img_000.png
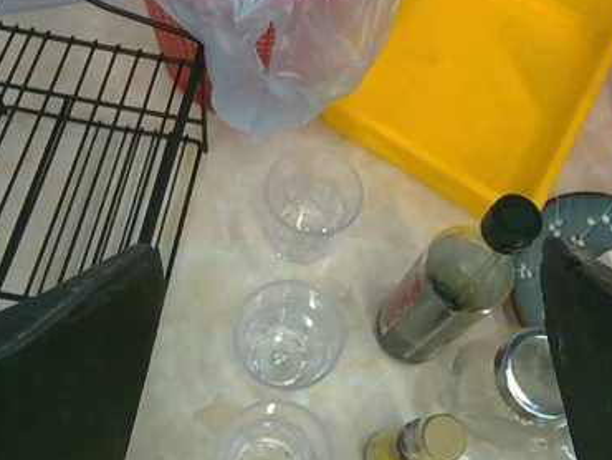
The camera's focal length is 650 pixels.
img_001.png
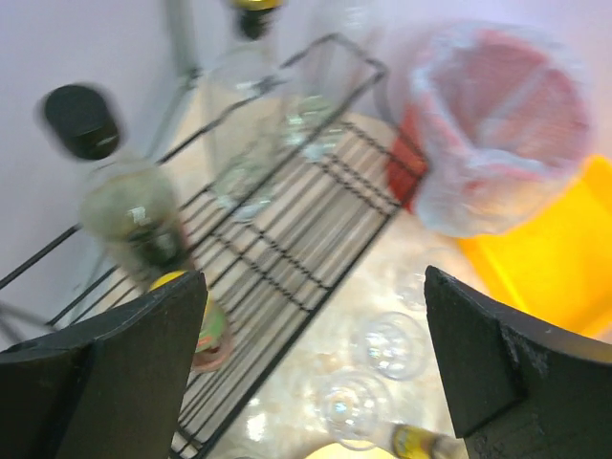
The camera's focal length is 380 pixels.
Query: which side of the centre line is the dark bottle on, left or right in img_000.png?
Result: right
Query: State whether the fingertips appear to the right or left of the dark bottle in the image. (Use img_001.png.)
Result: right
